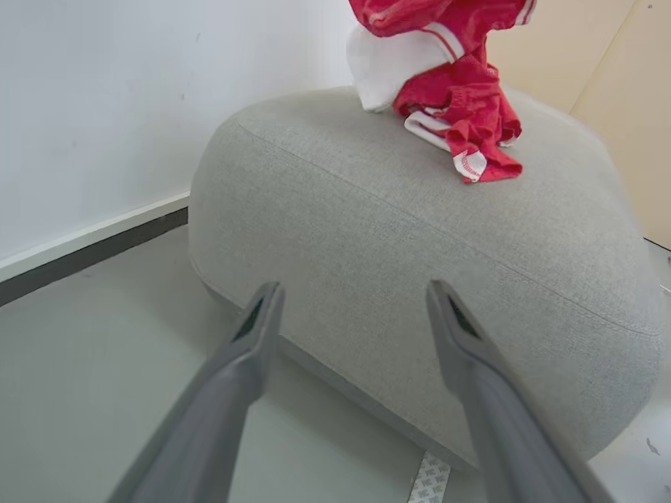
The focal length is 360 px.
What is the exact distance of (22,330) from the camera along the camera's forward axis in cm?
48.0

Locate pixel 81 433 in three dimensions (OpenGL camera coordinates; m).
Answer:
(-0.296, -0.212, -0.402)

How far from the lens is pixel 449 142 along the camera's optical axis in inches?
13.94

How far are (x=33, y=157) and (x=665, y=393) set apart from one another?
1194 millimetres

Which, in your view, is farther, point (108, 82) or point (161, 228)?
point (161, 228)

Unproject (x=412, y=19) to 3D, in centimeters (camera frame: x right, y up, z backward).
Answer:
(7.5, 22.6, -34.4)

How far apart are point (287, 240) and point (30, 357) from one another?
0.386 metres

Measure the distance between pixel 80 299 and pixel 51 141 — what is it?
9.16 inches

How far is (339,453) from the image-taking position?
1.506 ft

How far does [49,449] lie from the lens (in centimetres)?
38.1

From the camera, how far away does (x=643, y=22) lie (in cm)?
114.6

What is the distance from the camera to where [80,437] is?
0.398 meters

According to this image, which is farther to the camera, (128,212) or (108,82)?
(128,212)

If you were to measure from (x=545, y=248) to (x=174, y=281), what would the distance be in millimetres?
561

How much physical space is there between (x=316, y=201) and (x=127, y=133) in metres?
0.374

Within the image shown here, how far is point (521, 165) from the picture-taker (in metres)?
0.386

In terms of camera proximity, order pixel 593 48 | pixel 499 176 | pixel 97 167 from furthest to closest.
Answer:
1. pixel 593 48
2. pixel 97 167
3. pixel 499 176

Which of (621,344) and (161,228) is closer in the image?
(621,344)

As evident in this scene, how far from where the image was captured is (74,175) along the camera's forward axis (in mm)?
510

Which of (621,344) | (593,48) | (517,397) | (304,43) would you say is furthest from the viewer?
(593,48)

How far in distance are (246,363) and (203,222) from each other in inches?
15.57

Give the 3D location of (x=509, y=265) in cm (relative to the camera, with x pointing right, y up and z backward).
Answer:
(15.6, -1.3, -31.2)

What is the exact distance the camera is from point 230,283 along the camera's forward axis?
46.0 cm
